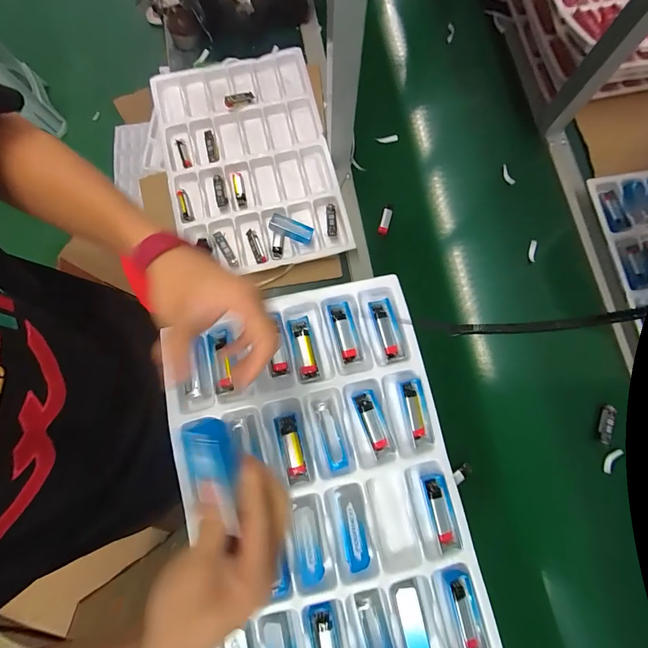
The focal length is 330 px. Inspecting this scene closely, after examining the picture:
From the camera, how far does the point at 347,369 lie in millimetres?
409

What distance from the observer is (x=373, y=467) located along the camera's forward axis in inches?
15.49

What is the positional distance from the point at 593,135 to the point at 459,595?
2.824 feet

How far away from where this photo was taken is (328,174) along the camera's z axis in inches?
25.15

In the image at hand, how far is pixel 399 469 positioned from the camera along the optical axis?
39.8 centimetres

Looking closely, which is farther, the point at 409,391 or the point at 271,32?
the point at 271,32

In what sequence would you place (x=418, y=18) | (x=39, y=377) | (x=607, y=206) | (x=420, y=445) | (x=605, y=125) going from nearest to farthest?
(x=39, y=377), (x=420, y=445), (x=607, y=206), (x=605, y=125), (x=418, y=18)

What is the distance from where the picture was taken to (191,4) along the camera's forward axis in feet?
2.182

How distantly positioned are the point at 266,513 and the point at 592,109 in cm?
92.7

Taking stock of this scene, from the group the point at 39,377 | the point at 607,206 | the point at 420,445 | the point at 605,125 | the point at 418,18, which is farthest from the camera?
the point at 418,18

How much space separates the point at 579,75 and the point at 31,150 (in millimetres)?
815

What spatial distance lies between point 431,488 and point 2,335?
436 mm

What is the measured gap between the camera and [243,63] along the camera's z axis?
68.7 cm

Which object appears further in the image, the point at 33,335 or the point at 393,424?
the point at 393,424

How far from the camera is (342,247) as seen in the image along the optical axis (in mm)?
602

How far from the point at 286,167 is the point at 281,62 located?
219mm

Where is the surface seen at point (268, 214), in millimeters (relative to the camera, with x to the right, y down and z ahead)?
(-103, -206, 623)

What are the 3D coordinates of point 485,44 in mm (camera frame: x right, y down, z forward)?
(397, -686, 815)

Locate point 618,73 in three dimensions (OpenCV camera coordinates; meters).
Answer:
(0.538, -0.458, 0.606)

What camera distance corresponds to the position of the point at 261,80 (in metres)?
0.689

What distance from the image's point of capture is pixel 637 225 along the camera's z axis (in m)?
0.602

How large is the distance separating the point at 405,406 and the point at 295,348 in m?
0.154

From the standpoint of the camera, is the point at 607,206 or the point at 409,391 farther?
the point at 607,206
